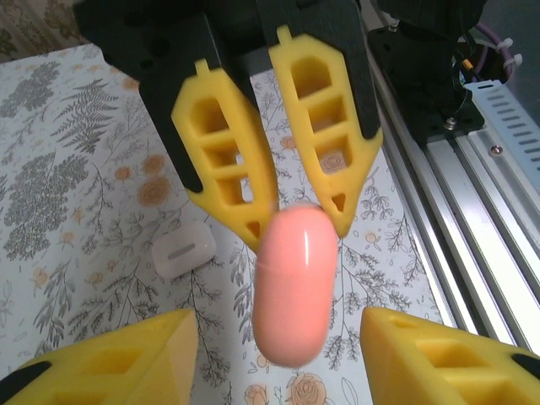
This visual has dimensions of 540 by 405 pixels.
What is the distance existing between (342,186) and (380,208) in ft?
0.739

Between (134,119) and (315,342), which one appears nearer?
(315,342)

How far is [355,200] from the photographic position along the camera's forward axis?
10.5cm

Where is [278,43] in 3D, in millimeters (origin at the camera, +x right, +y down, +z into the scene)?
(2, -45, 91)

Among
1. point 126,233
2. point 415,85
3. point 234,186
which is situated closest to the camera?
point 234,186

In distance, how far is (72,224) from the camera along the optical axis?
0.366m

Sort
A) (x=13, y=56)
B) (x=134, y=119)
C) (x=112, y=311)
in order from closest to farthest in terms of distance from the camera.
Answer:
(x=112, y=311) < (x=134, y=119) < (x=13, y=56)

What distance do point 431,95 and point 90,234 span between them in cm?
40.3

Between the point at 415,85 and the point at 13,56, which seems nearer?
the point at 415,85

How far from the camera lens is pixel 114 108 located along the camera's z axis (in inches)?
18.16

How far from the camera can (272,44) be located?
9.1 centimetres

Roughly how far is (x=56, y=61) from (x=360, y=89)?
64.4cm

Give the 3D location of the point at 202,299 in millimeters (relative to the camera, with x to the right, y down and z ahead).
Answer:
(-63, 87, 296)

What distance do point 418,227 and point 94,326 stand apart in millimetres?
311

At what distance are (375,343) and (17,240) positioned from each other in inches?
16.70

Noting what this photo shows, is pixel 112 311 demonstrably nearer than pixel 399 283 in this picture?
No

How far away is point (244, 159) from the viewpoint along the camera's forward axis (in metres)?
0.102

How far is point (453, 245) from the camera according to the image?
28.7 centimetres

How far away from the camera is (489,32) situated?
39.5 cm

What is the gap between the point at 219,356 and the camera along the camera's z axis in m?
0.268

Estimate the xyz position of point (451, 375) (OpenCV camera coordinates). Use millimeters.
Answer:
(32, 31, 58)

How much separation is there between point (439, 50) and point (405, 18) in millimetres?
53

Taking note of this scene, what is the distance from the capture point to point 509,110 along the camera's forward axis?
348 mm
